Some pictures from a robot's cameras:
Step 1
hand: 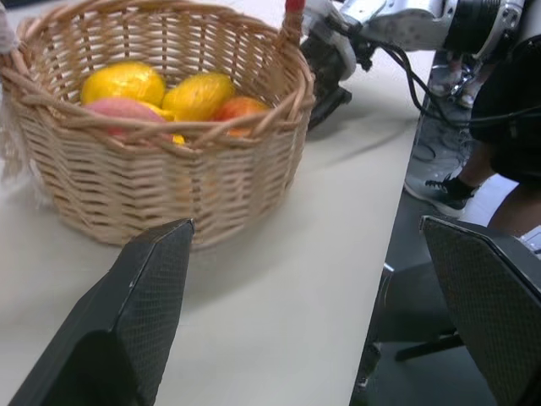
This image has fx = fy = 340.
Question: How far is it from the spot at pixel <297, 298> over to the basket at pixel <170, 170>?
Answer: about 11.8 cm

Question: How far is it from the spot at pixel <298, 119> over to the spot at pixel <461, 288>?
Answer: about 14.7 cm

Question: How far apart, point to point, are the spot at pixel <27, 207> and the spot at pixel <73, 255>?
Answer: about 5.7 cm

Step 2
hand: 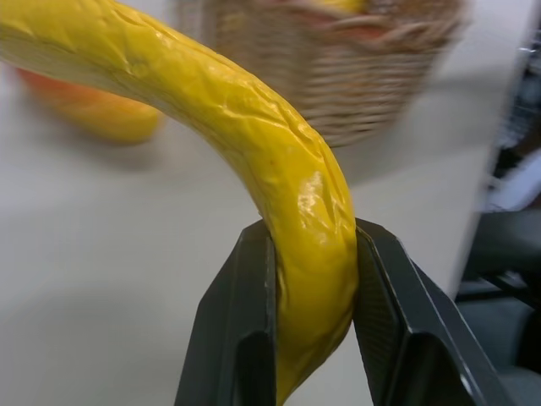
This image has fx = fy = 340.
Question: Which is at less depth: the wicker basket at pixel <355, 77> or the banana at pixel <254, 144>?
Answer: the banana

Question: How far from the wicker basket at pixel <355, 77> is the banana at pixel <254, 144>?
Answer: about 14.7 cm

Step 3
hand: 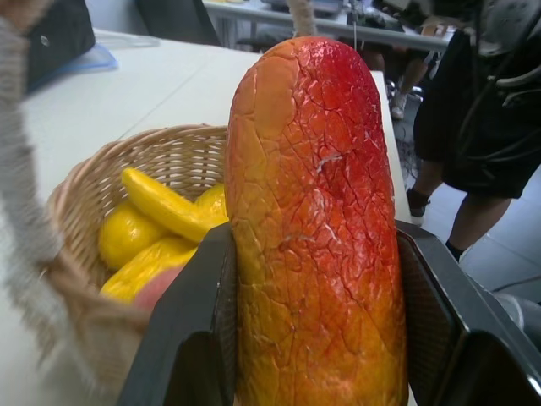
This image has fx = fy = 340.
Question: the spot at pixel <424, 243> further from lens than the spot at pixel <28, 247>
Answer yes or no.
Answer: no

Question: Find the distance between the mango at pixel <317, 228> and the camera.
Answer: about 6.9 cm

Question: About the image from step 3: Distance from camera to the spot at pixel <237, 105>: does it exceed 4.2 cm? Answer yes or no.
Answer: yes

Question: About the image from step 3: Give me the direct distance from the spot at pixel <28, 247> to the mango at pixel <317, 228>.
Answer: about 13.8 cm

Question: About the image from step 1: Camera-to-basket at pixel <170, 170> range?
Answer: about 17.3 cm

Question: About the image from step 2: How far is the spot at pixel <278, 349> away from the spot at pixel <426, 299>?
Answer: about 3.3 cm

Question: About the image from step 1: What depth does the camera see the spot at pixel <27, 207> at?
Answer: about 23.4 cm

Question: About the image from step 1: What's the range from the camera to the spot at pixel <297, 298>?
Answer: about 22.2 cm

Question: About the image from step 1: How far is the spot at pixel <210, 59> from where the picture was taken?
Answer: about 31.1 cm

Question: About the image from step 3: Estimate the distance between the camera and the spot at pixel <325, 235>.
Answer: about 6.9 cm

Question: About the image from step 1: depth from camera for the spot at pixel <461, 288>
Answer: about 8.2 cm

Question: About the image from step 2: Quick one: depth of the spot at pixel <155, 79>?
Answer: about 8.1 cm

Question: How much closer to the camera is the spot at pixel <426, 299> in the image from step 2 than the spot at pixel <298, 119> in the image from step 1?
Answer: 14.5 cm

